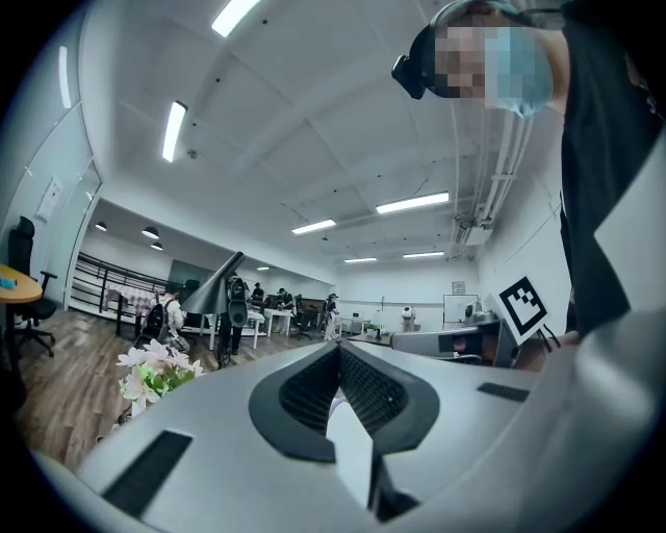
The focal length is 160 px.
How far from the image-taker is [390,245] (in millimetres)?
5135

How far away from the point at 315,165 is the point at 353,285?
4482 millimetres

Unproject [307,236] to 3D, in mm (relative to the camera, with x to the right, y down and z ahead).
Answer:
(-933, -1013, 5397)

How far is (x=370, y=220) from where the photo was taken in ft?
13.109

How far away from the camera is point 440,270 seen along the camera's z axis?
481.2 cm

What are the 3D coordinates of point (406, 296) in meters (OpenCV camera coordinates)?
(2.546, 1.078, 5.198)

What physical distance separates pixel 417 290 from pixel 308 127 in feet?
17.930

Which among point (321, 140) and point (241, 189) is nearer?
point (321, 140)

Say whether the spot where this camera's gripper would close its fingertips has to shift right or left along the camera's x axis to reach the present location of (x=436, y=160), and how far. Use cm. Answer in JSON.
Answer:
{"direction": "right", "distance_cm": 179.6}

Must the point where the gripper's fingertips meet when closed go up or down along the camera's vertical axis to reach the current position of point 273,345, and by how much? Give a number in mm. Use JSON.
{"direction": "down", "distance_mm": 1782}

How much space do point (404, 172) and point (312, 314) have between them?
13.179ft

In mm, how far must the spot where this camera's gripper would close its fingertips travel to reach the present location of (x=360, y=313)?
5817

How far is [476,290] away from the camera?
407.9 cm

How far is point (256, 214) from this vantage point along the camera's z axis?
4.134 m

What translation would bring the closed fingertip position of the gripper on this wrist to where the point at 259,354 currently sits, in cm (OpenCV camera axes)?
(-139.6, 160.5, 242.9)

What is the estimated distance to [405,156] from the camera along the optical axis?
2286 mm

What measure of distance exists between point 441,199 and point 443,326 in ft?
12.822

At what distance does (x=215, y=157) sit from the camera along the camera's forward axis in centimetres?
242.4

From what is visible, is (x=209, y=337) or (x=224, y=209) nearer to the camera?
(x=209, y=337)

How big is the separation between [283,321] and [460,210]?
572.1 cm

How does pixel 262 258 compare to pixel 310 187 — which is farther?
pixel 262 258

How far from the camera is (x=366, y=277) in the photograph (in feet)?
19.503

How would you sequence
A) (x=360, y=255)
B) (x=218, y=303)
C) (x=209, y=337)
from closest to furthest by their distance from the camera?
(x=218, y=303)
(x=209, y=337)
(x=360, y=255)

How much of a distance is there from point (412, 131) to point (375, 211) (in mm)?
2094

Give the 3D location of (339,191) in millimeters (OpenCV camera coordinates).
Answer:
(127, -1689, 3345)

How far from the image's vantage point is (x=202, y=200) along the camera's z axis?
2.917m

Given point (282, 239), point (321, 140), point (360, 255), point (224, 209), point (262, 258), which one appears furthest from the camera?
point (360, 255)
